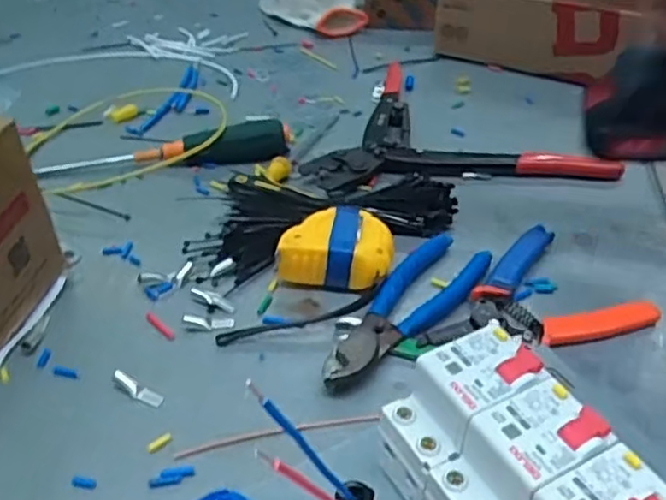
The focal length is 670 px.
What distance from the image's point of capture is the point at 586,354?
399 mm

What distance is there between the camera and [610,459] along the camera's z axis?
24.2 centimetres

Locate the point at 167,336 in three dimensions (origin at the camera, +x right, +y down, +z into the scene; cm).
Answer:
(-10.3, 5.4, 41.5)

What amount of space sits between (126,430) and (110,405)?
21 millimetres

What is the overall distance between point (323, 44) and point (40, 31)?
0.38m

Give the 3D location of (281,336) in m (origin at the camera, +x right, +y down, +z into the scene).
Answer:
(-0.032, 0.054, 0.414)

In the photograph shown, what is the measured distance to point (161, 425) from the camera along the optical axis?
35.9cm

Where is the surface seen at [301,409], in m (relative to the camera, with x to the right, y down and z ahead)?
(-0.017, 0.088, 0.369)

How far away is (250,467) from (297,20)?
0.69 meters

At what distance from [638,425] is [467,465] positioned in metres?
0.14

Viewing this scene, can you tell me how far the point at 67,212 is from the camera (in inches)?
20.74

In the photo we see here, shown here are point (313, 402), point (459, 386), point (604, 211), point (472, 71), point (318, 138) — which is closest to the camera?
point (459, 386)

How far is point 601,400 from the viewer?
372mm

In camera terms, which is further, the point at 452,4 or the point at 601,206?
the point at 452,4

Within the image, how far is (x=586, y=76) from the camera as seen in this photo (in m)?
0.72

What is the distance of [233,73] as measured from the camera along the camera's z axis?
763 millimetres

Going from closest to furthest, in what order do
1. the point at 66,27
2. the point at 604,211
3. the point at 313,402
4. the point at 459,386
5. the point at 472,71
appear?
the point at 459,386, the point at 313,402, the point at 604,211, the point at 472,71, the point at 66,27

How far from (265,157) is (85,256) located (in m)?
0.18

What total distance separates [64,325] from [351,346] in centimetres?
18.3

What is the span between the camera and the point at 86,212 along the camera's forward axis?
1.726 feet

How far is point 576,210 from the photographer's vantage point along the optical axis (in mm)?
538

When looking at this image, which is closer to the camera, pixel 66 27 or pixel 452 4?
pixel 452 4

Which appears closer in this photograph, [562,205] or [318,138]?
[562,205]
